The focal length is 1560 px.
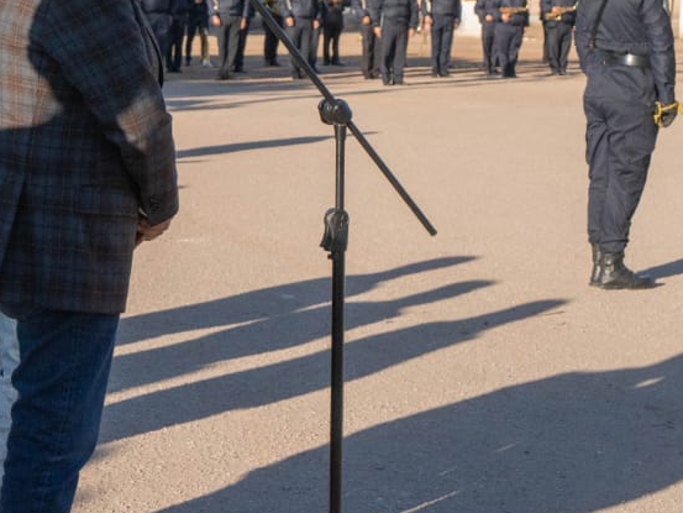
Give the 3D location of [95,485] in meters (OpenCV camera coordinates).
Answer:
(-0.78, 0.73, 5.11)

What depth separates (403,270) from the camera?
8.78 m

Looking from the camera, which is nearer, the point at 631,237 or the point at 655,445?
the point at 655,445

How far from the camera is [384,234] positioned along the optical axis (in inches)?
394

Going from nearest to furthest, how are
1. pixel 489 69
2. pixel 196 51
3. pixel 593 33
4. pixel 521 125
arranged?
pixel 593 33 < pixel 521 125 < pixel 489 69 < pixel 196 51

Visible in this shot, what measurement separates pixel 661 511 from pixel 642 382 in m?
1.57

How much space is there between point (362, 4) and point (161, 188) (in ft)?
76.7

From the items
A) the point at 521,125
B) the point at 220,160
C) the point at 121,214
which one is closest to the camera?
the point at 121,214

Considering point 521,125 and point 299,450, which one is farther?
point 521,125

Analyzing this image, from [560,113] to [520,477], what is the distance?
14.3m

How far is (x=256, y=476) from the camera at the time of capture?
522 centimetres

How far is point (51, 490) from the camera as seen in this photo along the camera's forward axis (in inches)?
141

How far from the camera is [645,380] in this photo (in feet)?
21.1

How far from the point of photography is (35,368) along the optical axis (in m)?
3.52

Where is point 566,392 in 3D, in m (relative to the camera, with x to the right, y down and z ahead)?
(0.90, 0.54, 6.27)

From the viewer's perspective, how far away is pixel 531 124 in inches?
689

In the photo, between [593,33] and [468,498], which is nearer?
[468,498]

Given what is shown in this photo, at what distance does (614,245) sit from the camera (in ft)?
27.1

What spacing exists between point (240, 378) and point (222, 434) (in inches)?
31.0

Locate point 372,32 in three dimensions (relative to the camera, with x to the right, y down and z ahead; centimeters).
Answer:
(54, -387, 2679)

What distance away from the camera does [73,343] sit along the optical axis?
11.6 ft

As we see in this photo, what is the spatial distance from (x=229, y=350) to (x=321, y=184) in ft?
17.7

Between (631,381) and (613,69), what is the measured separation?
2.38 meters
